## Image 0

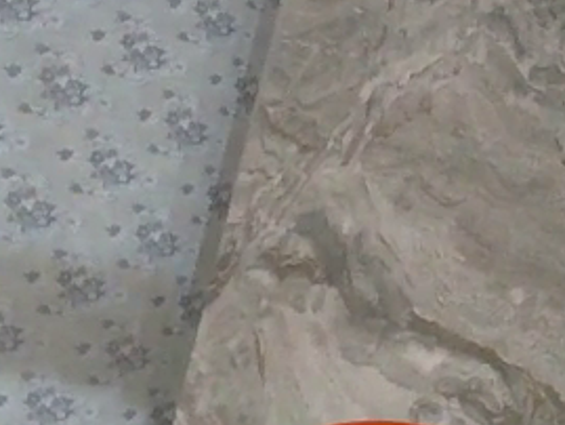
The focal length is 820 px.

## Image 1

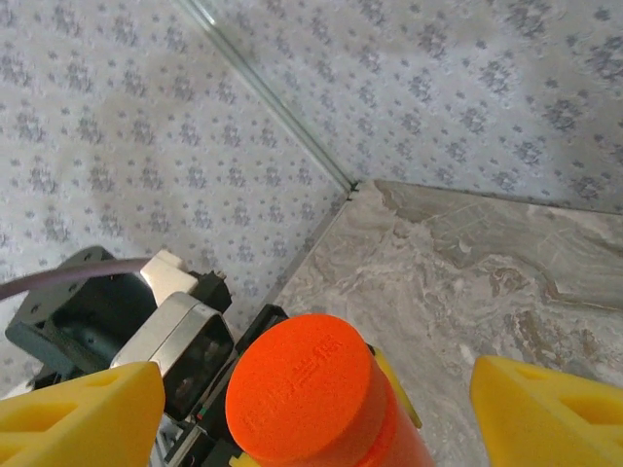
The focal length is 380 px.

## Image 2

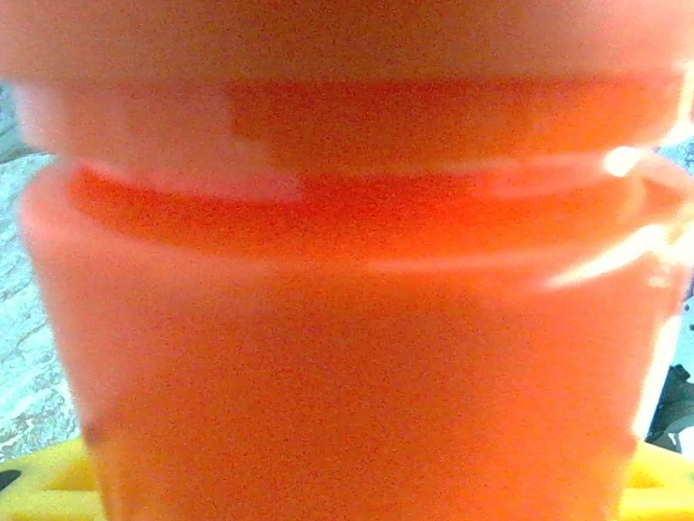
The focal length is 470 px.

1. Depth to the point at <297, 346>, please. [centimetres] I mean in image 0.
63.9 centimetres
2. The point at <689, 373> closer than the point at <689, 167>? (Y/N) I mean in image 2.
Y
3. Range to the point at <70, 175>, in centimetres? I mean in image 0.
77.4 centimetres
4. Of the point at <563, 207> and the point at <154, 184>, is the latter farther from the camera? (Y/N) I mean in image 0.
Y
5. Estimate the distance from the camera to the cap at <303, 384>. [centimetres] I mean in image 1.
11.4 centimetres
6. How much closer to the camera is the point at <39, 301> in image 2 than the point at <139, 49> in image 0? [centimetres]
36.1 centimetres
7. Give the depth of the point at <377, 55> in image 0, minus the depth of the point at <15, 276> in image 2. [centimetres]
19.4 centimetres
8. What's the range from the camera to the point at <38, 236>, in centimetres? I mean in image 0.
76.2 centimetres
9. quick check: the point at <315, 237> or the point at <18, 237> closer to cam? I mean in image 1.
the point at <18, 237>
